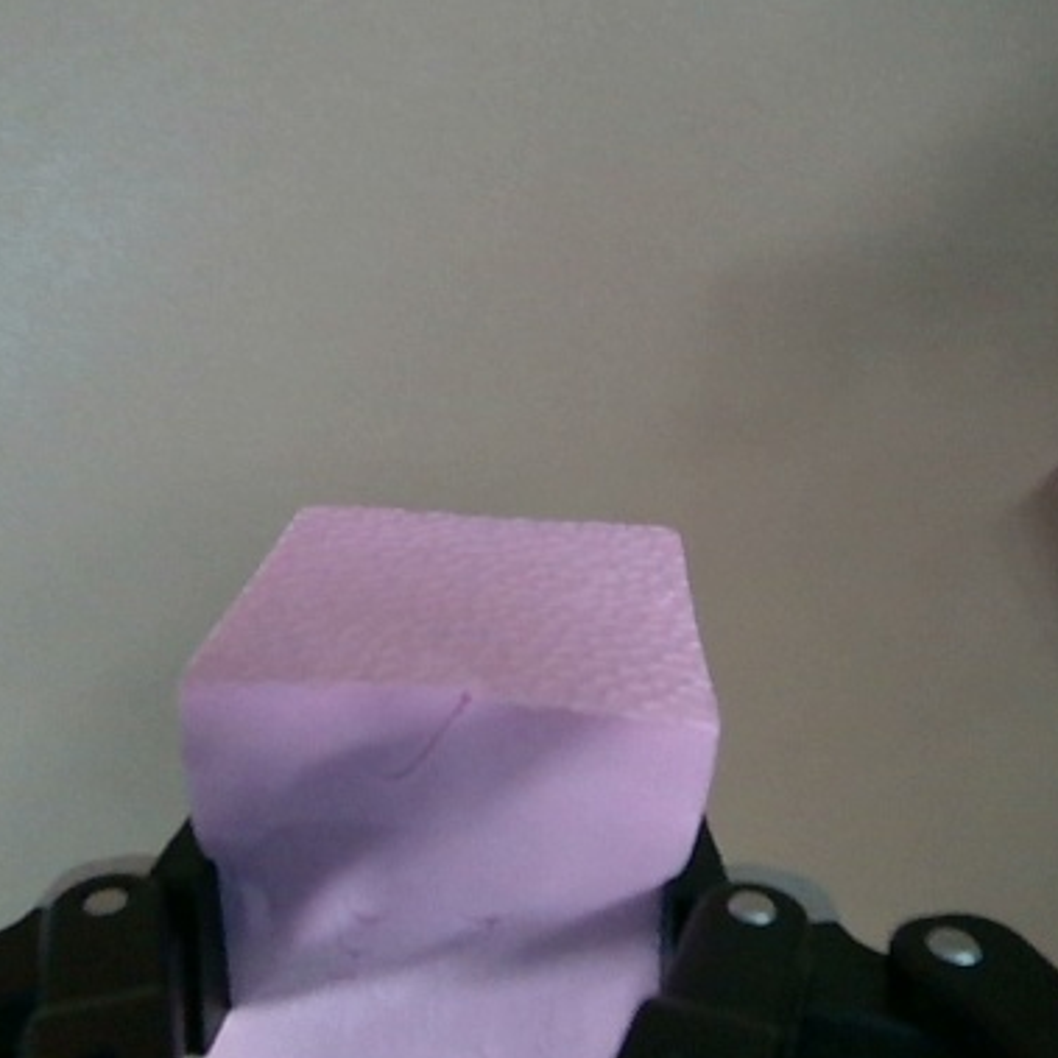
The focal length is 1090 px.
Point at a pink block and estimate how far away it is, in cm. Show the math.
Pixel: (450, 713)
Opposite edges: (191, 798), (704, 798)
Apparent size = 704 − 191 = 513 px
Real size ≈ 6.0 cm
Depth = focal length × real size / apparent size = 1090 × 6.0 / 513 = 12.7 cm
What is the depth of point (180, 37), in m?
0.35
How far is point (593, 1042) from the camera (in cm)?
13.4
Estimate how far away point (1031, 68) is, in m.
0.34
